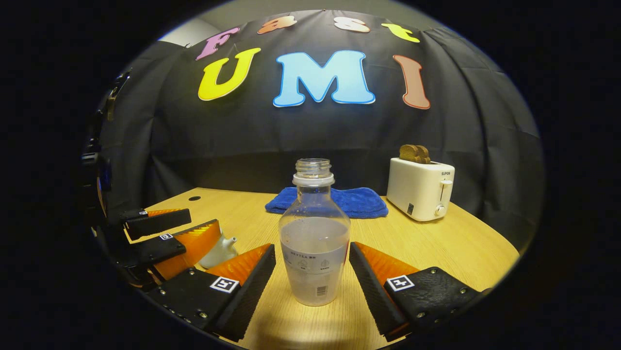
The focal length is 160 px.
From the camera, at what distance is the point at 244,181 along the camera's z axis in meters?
0.56

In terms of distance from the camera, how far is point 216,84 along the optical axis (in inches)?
17.46

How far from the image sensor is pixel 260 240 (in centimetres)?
27.0

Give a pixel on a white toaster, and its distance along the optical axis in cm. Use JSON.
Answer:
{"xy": [420, 194], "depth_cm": 28.6}

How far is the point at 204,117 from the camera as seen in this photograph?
0.49 metres

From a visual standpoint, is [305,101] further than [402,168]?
Yes

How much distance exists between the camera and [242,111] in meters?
0.47

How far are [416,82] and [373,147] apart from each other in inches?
14.90

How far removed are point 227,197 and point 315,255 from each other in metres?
0.53

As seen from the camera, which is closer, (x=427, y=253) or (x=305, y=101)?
(x=427, y=253)

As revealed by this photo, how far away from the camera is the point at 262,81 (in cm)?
44.0

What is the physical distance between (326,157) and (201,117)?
57.8 centimetres

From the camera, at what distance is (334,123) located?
0.45 m

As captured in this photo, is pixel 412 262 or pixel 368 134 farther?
pixel 368 134

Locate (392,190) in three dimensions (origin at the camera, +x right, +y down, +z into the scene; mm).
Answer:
(245, 38, 424)

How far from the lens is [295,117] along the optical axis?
0.46 m

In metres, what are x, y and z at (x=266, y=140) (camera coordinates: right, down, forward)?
(-0.157, -0.151, 0.492)

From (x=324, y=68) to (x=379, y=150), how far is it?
1.254ft
